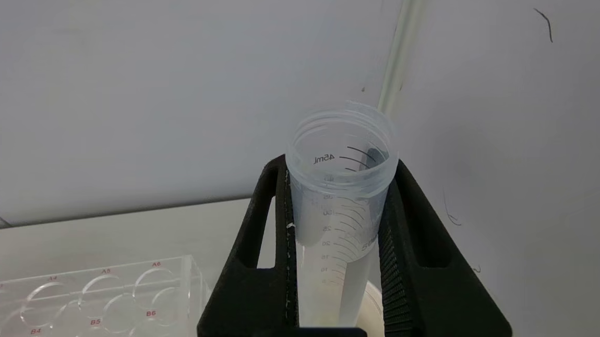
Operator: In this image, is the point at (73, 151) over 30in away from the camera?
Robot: Nope
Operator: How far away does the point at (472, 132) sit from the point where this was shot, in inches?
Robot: 8.5in
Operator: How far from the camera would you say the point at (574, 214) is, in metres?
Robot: 0.150m
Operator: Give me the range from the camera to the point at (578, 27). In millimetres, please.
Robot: 140mm
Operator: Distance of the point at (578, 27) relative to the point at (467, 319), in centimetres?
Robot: 13.3cm
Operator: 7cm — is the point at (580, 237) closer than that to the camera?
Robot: Nope
